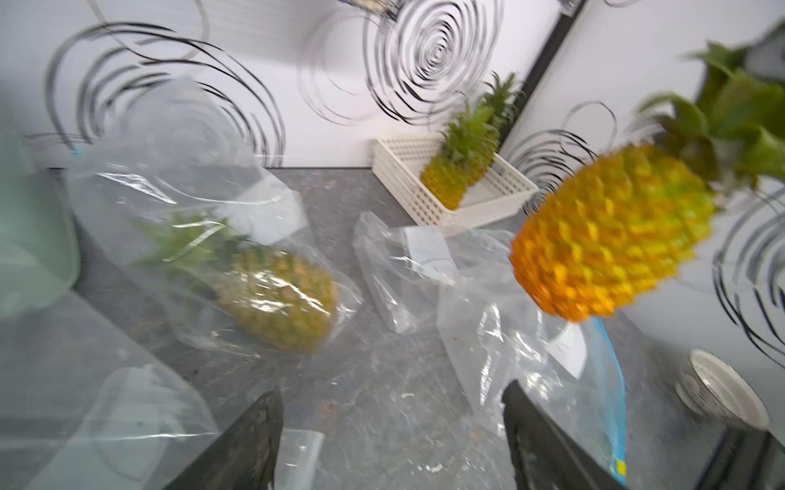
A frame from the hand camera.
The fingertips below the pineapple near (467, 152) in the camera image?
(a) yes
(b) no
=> a
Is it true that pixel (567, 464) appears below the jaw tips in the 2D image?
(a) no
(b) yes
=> b
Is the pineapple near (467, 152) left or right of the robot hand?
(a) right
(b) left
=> a
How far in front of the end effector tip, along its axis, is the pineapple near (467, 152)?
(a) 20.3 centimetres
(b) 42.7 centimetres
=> b
